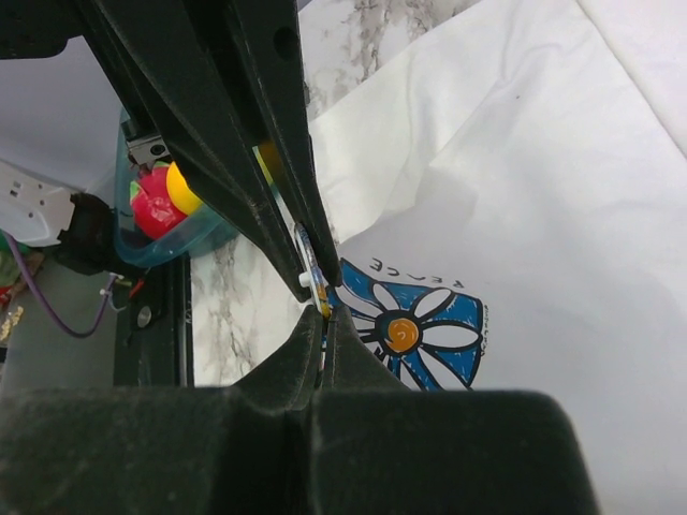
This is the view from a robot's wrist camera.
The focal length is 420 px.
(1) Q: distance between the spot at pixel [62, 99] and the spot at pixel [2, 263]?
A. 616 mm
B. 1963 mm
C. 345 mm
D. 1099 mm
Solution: C
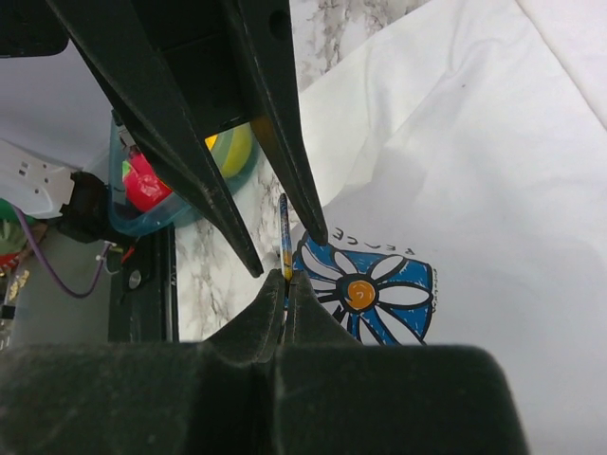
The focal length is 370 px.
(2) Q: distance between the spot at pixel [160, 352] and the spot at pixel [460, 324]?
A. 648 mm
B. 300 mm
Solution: B
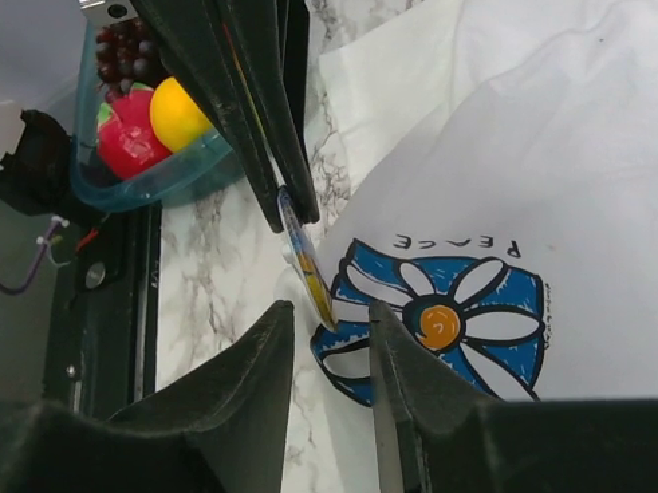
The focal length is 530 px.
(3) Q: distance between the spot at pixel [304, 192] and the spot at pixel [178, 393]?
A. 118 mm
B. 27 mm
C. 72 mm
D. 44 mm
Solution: C
